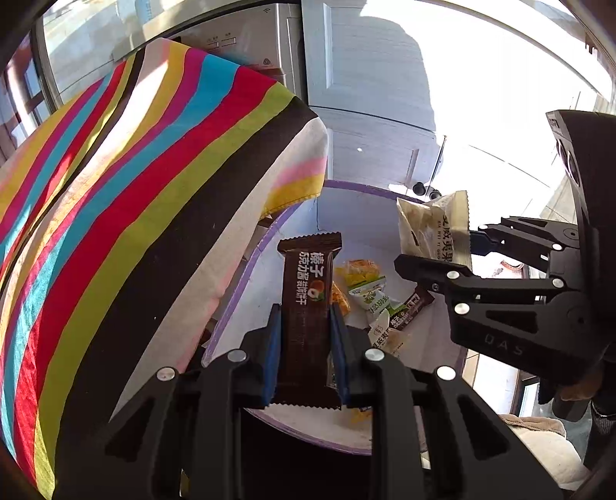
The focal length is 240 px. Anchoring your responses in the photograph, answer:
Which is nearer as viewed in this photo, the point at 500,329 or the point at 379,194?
the point at 500,329

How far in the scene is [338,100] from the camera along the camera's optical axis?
0.361 metres

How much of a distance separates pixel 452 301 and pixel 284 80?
0.380 meters

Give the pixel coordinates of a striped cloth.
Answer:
(134, 184)

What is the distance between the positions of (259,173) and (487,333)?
8.14 inches

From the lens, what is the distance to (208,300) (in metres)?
0.198

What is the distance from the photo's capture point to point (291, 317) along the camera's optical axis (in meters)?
0.110

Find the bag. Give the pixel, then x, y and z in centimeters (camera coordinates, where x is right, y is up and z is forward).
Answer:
(435, 234), at (8.5, 1.2, 14.0)

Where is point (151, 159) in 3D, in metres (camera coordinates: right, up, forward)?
(-0.181, 0.108, 0.217)

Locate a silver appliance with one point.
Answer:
(246,42)

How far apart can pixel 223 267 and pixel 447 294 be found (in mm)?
177

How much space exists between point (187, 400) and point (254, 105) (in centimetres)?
31.8

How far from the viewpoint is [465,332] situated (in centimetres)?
7.8

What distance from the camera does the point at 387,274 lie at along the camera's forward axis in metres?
0.367

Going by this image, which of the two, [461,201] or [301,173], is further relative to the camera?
[301,173]

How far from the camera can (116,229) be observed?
0.152 metres

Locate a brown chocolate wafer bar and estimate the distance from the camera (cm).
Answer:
[308,292], 11.5 cm

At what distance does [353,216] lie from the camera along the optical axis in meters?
0.373

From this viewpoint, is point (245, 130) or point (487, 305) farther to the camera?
point (245, 130)

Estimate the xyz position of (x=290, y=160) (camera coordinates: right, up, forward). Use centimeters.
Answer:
(-1.8, 10.6, 25.8)

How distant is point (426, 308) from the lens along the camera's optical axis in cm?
32.0
